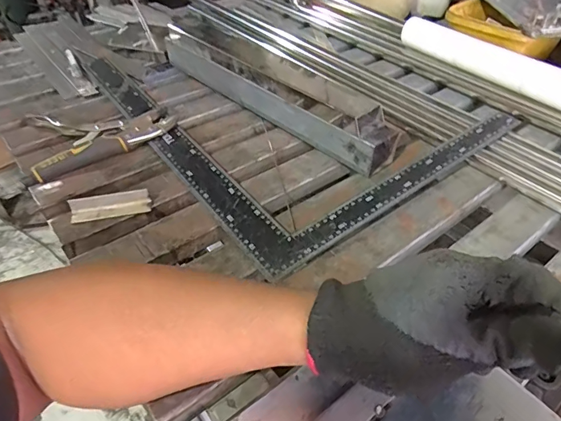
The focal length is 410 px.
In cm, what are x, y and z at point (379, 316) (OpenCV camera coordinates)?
(5.8, 6.2, 23.8)

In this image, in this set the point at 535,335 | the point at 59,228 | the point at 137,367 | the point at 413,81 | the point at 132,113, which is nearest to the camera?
the point at 535,335

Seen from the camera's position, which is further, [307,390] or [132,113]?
[132,113]

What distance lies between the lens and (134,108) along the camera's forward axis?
2.093ft

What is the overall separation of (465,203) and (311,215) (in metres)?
0.18

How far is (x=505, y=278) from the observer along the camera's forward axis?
22.8 centimetres

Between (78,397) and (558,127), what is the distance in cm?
65.2

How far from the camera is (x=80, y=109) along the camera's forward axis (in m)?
0.68

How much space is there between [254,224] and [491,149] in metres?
0.31

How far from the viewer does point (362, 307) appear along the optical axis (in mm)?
248

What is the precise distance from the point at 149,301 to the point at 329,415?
0.15 metres

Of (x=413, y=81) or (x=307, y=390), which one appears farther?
(x=413, y=81)

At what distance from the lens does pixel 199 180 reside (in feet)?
1.66

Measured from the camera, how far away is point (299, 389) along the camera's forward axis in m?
0.32

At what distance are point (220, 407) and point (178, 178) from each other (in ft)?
0.91

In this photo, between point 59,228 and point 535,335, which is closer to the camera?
point 535,335

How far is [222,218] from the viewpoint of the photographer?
45.3cm

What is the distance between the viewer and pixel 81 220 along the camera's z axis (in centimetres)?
46.9

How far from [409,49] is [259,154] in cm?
39.3

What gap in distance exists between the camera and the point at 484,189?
48.4 cm

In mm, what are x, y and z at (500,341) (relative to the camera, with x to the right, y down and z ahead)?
(122, 73, 220)

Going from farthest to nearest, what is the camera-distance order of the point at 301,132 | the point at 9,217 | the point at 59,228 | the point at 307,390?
1. the point at 9,217
2. the point at 301,132
3. the point at 59,228
4. the point at 307,390

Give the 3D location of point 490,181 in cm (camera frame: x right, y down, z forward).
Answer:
(25.8, -3.6, 49.0)
